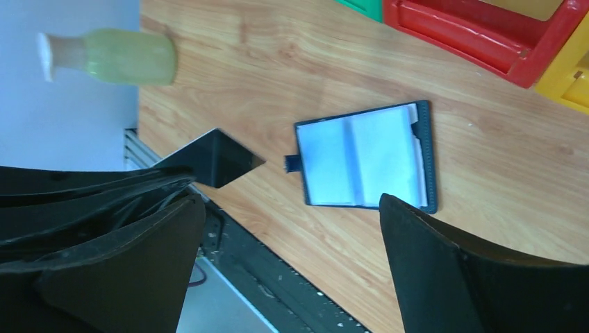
<question>Tell me the distance from the viewpoint to pixel 17,23.
(A) 0.133 meters (B) 0.508 meters (C) 0.068 meters (D) 0.260 meters</question>
<answer>B</answer>
<question>How far into the scene is pixel 528,182, counting from the camera?
(A) 0.125 meters (B) 0.226 meters</question>
<answer>B</answer>
<question>How far from the camera would you say pixel 313,295 is?
(A) 0.109 meters (B) 0.208 meters (C) 0.057 meters (D) 0.397 meters</question>
<answer>D</answer>
<question>Am I right that pixel 80,112 is closer to the camera than pixel 157,67, or not?
(A) No (B) Yes</question>
<answer>A</answer>
<question>how far away is pixel 491,226 from the camera in this shot
(A) 2.191 meters (B) 1.060 meters (C) 0.512 meters (D) 0.248 meters</question>
<answer>D</answer>
<question>Pixel 317,276 is how far from the camera?
(A) 0.645 meters (B) 0.390 meters</question>
<answer>B</answer>
<question>Please compute the straight-line distance between pixel 80,112 and pixel 17,23.
(A) 0.181 meters (B) 0.105 meters (C) 0.061 meters</question>
<answer>A</answer>
